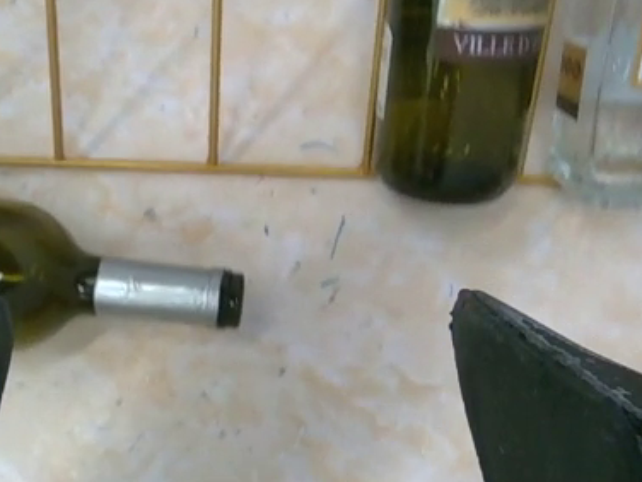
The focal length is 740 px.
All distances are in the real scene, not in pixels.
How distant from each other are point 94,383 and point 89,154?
12.8cm

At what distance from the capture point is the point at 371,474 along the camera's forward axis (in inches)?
14.65

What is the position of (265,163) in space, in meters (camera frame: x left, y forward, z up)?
(0.032, 0.417, 0.044)

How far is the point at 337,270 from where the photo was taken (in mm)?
402

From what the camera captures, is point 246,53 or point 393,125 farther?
point 246,53

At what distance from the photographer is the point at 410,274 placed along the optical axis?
40.6 centimetres

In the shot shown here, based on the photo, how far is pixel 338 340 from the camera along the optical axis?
1.281 ft

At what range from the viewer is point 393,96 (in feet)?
1.19

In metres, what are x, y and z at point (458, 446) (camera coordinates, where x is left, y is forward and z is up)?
(-0.068, 0.381, -0.102)

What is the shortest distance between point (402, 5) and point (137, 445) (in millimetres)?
248

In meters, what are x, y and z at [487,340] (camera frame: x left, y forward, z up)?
(-0.029, 0.134, -0.017)

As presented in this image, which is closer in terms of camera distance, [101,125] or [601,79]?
[601,79]

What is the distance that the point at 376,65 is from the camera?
0.39 m

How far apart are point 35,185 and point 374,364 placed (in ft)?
0.69

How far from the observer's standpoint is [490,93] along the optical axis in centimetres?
34.6

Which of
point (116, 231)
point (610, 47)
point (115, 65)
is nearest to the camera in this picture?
point (610, 47)

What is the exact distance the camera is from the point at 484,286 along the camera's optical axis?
1.337 ft

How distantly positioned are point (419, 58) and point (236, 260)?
14.2 centimetres

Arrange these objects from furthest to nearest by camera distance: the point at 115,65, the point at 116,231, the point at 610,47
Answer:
the point at 115,65
the point at 116,231
the point at 610,47

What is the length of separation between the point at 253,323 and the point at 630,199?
0.20 meters

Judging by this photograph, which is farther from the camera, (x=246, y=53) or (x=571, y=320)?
(x=246, y=53)

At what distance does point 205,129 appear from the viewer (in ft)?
1.38

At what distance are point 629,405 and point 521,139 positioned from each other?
0.954 feet
